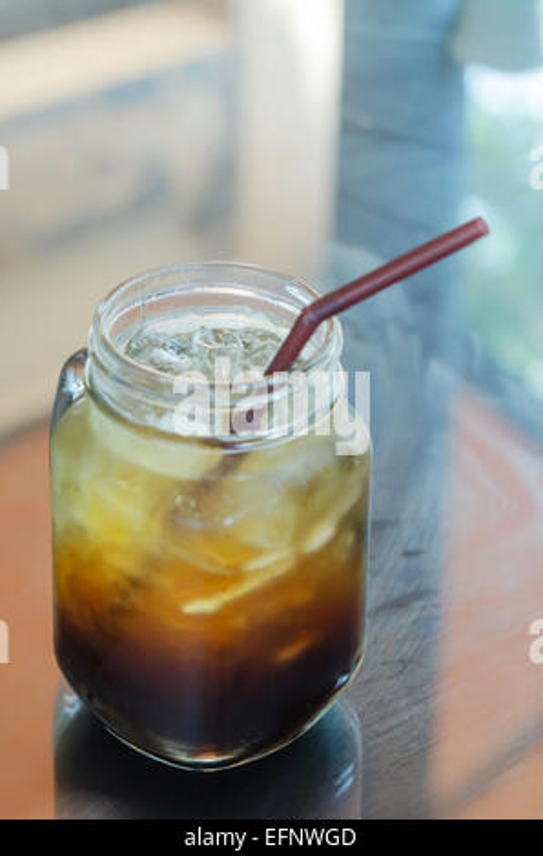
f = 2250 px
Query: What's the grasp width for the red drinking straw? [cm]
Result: A gripper closing on the red drinking straw needs an opening of about 0.5 cm.
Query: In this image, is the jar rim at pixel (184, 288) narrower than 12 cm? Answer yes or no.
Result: yes
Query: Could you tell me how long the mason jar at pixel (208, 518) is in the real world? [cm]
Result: In the real world, the longest dimension of the mason jar at pixel (208, 518) is about 13.1 cm.
